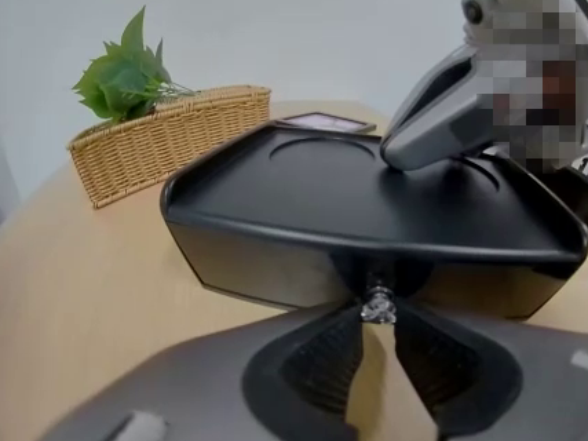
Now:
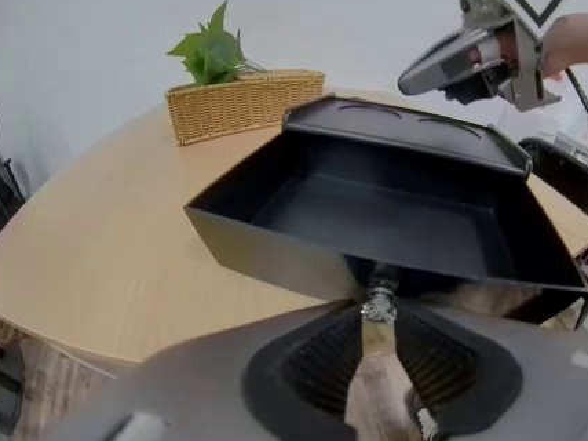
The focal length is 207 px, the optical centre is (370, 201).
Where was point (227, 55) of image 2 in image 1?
[140, 80]
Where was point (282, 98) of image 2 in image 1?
[214, 128]
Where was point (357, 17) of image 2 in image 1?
[316, 20]
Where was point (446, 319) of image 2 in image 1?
on the gripper
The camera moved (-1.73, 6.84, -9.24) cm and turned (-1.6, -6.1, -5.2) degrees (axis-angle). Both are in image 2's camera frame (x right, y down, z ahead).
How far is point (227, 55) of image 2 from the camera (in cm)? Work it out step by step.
In image 1: (140, 80)
Lens distortion: too large to triangulate
Depth by eye ≈ 29.0 cm
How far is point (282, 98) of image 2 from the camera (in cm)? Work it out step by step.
In image 1: (214, 128)
Lens distortion: too large to triangulate
Depth by eye ≈ 36.5 cm
